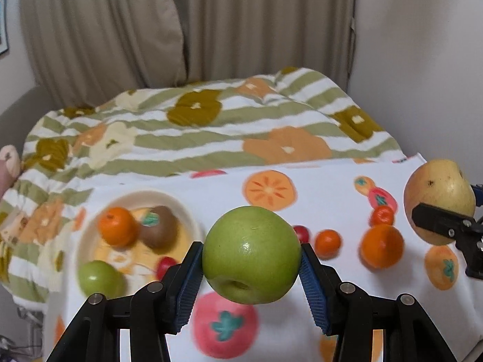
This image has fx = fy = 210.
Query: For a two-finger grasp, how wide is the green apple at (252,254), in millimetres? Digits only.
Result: 49
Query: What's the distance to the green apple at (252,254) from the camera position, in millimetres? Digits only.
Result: 88
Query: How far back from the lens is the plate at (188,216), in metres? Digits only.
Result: 0.266
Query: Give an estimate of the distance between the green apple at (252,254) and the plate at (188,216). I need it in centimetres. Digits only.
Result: 19.6
